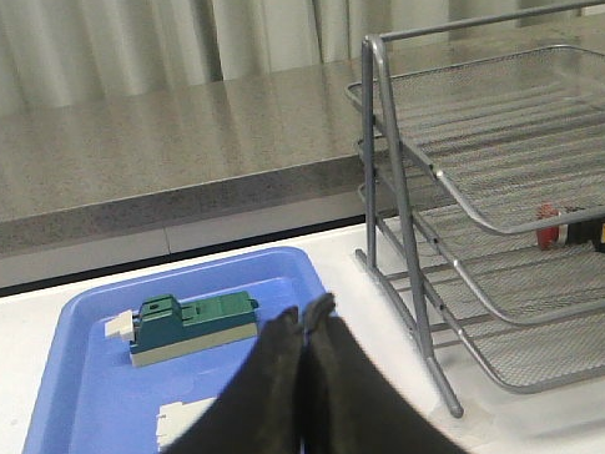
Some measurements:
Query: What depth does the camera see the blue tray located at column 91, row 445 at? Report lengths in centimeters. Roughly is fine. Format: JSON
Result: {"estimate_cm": 49}
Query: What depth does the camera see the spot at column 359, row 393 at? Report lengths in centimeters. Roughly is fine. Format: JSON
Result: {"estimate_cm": 9}
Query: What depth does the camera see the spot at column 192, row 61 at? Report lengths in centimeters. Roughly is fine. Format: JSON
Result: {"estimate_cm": 124}
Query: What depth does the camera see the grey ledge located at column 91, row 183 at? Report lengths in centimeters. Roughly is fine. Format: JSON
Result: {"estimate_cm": 78}
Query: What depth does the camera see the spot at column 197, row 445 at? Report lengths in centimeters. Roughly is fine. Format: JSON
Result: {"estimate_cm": 7}
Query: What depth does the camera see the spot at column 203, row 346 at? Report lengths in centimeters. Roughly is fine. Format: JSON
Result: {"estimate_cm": 58}
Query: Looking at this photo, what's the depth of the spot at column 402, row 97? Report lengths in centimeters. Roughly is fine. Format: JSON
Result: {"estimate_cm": 67}
